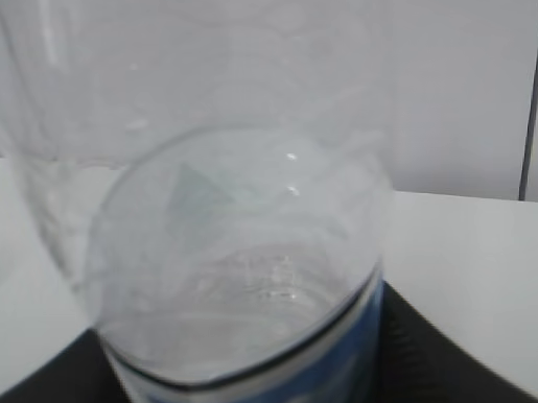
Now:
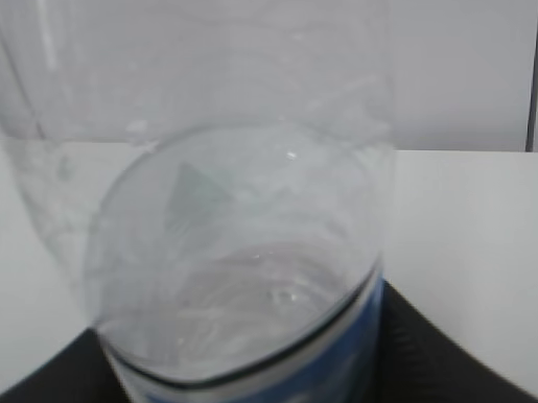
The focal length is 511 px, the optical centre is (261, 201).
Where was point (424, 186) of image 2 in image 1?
[423, 232]
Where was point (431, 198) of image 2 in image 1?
[430, 245]
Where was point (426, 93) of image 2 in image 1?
[425, 141]
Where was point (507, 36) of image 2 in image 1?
[503, 93]
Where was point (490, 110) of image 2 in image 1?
[486, 159]
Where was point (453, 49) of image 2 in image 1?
[452, 103]
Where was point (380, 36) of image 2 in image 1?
[383, 88]
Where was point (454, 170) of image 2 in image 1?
[451, 217]
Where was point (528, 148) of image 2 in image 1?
[520, 197]
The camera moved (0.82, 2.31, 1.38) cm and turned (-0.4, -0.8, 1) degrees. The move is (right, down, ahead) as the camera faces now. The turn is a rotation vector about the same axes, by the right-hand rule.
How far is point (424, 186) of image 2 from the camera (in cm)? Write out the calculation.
Same point in image 1: (423, 232)
Lens distortion: small
Without the rotation = (423, 232) rotated by (0.4, 0.8, -1) degrees = (431, 226)
Parallax in y = 226 − 186 = 40 px
Pixels from centre = 226 − 201 = 25 px
Depth = (focal length × move down − pixels from centre × move ahead) / parallax = (511 × 2.31 − 25 × 1.38) / 40 = (1180.41 − 34.5) / 40 = 1145.91 / 40 = 28.6 cm
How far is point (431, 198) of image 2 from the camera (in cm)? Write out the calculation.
Same point in image 1: (430, 245)
Lens distortion: small
Without the rotation = (430, 245) rotated by (0.4, 0.8, -1) degrees = (439, 239)
Parallax in y = 239 − 198 = 41 px
Pixels from centre = 239 − 201 = 38 px
Depth = (focal length × move down − pixels from centre × move ahead) / parallax = (511 × 2.31 − 38 × 1.38) / 41 = (1180.41 − 52.44) / 41 = 1127.97 / 41 = 27.5 cm
